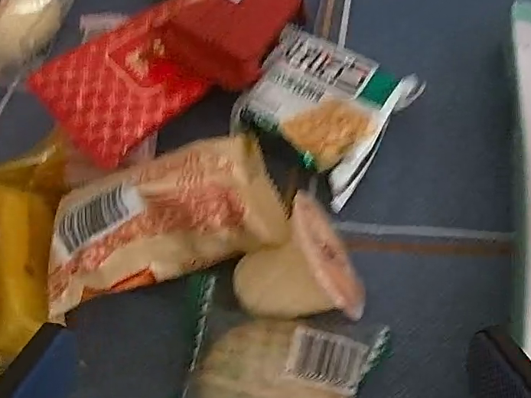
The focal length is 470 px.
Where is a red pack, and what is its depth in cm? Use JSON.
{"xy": [123, 79], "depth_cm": 19.6}
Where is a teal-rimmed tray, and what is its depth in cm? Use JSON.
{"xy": [528, 246], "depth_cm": 14.4}
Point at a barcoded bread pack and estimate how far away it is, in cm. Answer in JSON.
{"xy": [161, 232], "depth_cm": 16.7}
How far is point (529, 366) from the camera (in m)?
0.080
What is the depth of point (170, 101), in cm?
20.1
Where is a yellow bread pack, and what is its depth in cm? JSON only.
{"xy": [1, 262], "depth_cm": 15.8}
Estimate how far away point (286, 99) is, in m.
0.194
